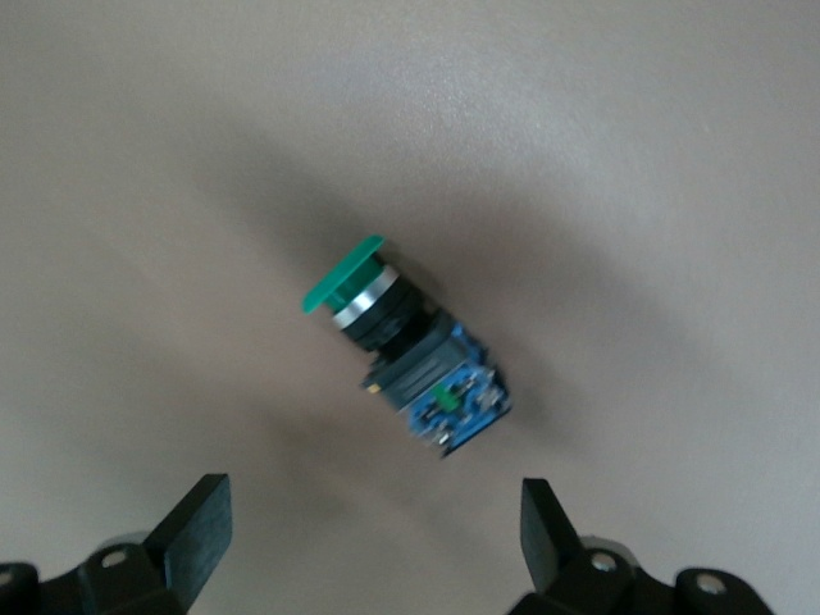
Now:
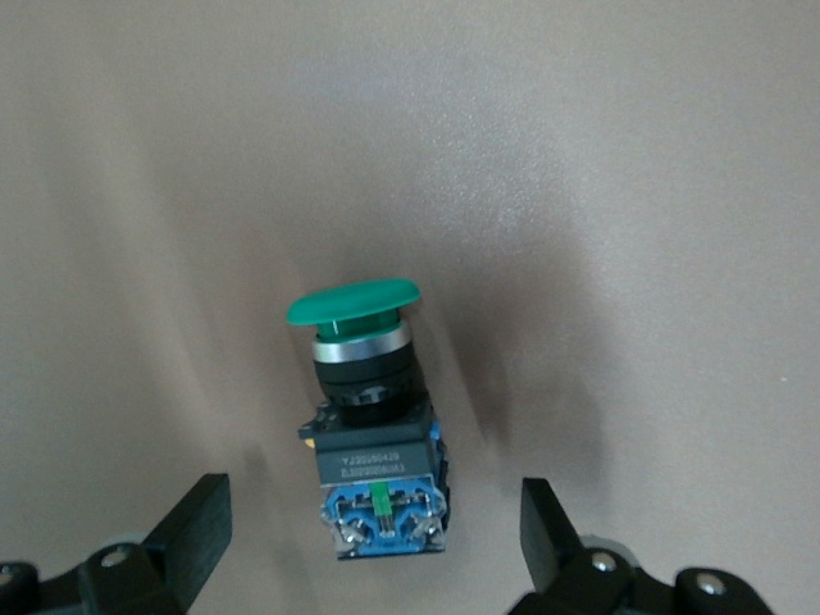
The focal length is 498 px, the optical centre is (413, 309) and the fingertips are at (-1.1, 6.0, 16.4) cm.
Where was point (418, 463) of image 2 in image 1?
[451, 357]
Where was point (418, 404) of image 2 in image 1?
[434, 318]
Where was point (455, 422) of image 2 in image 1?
[475, 316]
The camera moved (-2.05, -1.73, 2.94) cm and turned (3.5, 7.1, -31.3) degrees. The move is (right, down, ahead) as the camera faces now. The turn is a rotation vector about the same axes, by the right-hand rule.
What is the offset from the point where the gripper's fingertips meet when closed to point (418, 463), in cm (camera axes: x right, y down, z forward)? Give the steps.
Match in image 1: (451, 357)
Lens distortion: small
Corrected for the turn = (451, 357) rotated by (-3.5, -7.1, 31.3) degrees = (353, 383)
Parallax in y = 383 - 463 = -80 px
Pixels from centre = 383 - 309 = 74 px
Depth = (focal length * move down - pixels from centre * move ahead) / parallax = (498 * (-1.73) - 74 * 2.94) / (-80) = (-861.54 - 217.56) / (-80) = -1079.1 / (-80) = 13.5 cm
Right of the camera = (x - centre x) * depth / focal length = (418 - 413) * 13.5 / 498 = 0.1 cm
Down from the camera = (y - centre y) * depth / focal length = (463 - 309) * 13.5 / 498 = 4.2 cm
From the fingertips = (right, down, depth) - fingertips = (0.1, 4.2, 13.5) - (-1.1, 6.0, 16.4) = (1.2, -1.8, -2.9) cm
Between the fingers? no
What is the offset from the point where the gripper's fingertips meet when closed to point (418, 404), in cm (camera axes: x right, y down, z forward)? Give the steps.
Match in image 1: (434, 318)
Lens distortion: small
Corrected for the turn = (434, 318) rotated by (-3.5, -7.1, 31.3) degrees = (359, 340)
Parallax in y = 340 - 404 = -64 px
Pixels from centre = 340 - 309 = 31 px
Depth = (focal length * move down - pixels from centre * move ahead) / parallax = (498 * (-1.73) - 31 * 2.94) / (-64) = (-861.54 - 91.14) / (-64) = -952.68 / (-64) = 14.9 cm
Right of the camera = (x - centre x) * depth / focal length = (418 - 413) * 14.9 / 498 = 0.1 cm
Down from the camera = (y - centre y) * depth / focal length = (404 - 309) * 14.9 / 498 = 2.8 cm
From the fingertips = (right, down, depth) - fingertips = (0.1, 2.8, 14.9) - (-1.1, 6.0, 16.4) = (1.2, -3.2, -1.5) cm
Between the fingers? no
